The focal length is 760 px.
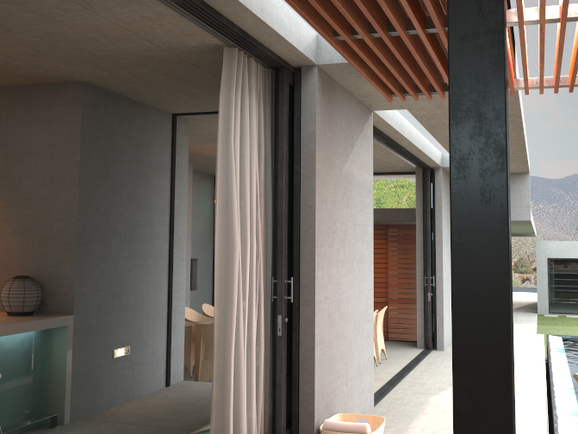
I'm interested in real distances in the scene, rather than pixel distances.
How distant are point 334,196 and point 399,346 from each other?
806cm

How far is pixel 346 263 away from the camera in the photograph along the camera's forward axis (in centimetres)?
691

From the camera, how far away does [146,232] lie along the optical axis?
25.6ft

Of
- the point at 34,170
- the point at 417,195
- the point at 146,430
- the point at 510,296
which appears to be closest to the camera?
the point at 510,296

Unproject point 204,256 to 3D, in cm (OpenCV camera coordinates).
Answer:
(-172, 79, 1559)

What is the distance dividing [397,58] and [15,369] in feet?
12.6

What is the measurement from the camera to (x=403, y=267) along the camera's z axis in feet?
60.4

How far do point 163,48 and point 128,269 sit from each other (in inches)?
106

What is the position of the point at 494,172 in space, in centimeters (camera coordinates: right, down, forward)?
(44, -10, 166)

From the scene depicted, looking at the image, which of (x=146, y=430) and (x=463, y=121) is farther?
(x=146, y=430)

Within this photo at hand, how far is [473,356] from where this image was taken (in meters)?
1.66

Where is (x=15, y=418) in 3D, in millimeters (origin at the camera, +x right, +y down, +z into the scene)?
(-2171, 1593, 6143)

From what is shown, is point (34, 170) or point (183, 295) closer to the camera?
point (34, 170)

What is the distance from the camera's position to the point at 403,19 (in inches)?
173

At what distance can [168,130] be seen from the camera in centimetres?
825

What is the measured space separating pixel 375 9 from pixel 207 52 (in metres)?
1.84

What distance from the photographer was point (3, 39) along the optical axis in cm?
529

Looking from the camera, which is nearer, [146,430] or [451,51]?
[451,51]

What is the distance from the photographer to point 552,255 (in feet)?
96.6

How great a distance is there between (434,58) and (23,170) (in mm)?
3876

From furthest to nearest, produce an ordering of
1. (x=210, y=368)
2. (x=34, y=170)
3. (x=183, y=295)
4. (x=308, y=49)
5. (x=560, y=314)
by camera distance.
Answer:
1. (x=560, y=314)
2. (x=210, y=368)
3. (x=183, y=295)
4. (x=34, y=170)
5. (x=308, y=49)

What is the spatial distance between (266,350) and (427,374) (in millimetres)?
5859

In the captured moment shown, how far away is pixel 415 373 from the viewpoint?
11.3 metres
